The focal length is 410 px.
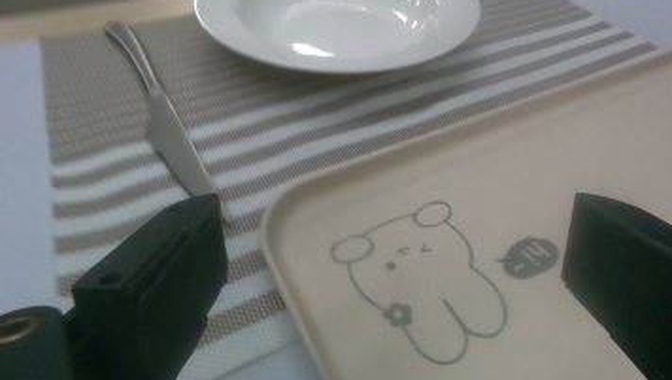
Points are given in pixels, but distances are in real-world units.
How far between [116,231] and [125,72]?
0.469ft

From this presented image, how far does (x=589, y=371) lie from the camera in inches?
6.22

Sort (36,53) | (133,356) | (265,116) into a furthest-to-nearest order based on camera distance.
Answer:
(36,53)
(265,116)
(133,356)

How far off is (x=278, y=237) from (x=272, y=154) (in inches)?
2.42

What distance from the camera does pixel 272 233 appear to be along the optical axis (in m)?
0.193

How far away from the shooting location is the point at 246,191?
219 mm

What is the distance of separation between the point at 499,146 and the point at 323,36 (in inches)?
6.27

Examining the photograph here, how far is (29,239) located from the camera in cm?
19.5

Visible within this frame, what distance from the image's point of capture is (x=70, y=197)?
0.213 meters

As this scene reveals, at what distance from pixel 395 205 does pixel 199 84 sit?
6.49 inches

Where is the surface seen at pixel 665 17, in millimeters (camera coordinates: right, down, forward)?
(307, -160, 363)

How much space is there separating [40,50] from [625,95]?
1.394 ft

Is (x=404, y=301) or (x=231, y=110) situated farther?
(x=231, y=110)

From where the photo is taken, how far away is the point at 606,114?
26.4 cm

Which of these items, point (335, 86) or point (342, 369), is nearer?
point (342, 369)

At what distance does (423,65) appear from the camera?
0.984ft

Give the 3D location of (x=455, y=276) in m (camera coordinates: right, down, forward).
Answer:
(0.055, 0.040, 0.185)

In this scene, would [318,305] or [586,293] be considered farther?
[318,305]

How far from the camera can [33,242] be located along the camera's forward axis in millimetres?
194

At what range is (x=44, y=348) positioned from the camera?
0.056 meters

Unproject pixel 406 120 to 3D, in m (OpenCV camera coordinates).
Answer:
(0.045, -0.045, 0.259)

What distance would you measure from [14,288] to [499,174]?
0.783 ft

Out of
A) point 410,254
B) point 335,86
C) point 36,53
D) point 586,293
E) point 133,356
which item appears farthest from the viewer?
point 36,53
